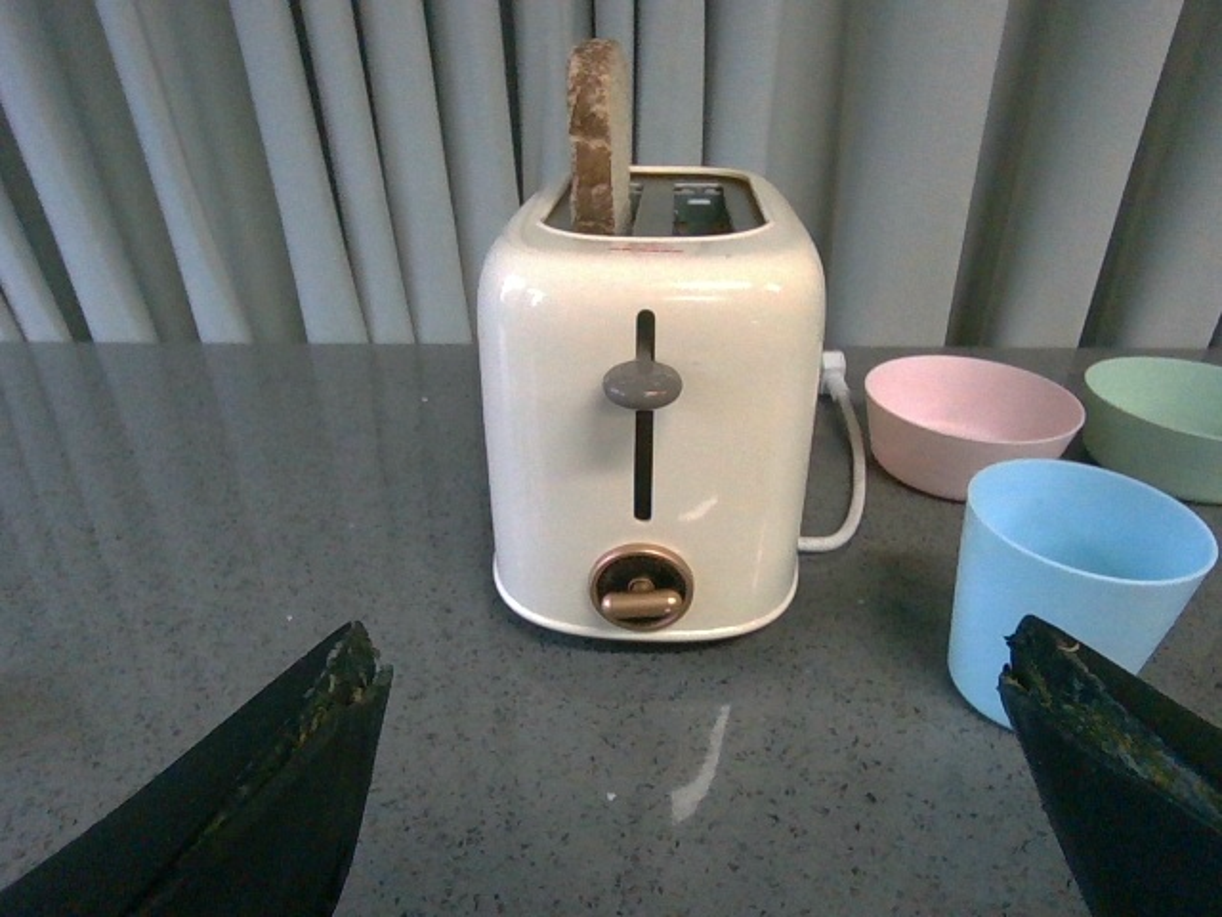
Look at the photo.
- In the real world, how wide is the toaster? Use cm. Just the number.
= 11.9
- What depth would a depth sensor at the camera report for the cup? Use cm. Just the number.
= 30.1
- Could you estimate how far the toaster is from the camera? Use cm. Just the number.
= 24.6
- What's the depth of the pale green round bowl in this frame? Use cm. Just the number.
= 40.6
- Measure the pale green round bowl seen at (1152,428) to the toaster seen at (652,354), straight line. Use cm. Just the number.
= 32.1
